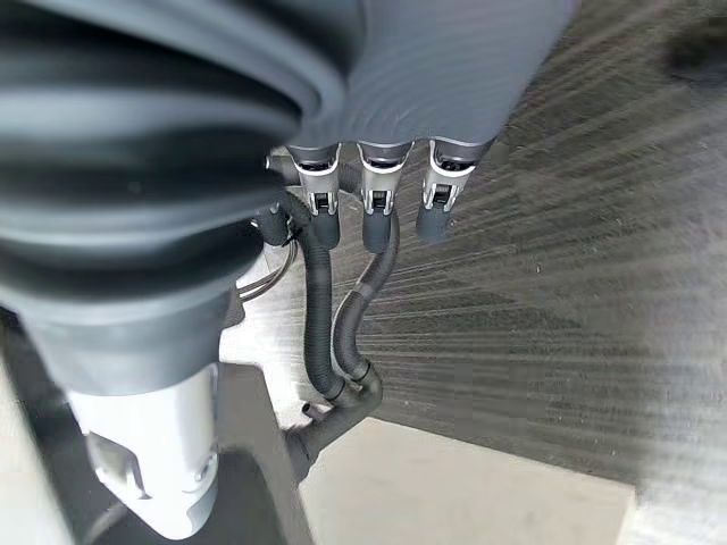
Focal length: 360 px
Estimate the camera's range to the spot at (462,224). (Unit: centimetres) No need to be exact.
70 cm
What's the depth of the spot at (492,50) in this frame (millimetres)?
72 mm
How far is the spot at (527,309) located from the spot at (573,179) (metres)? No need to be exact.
0.23 m
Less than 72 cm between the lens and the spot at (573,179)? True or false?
True
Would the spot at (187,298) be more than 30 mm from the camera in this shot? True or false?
True
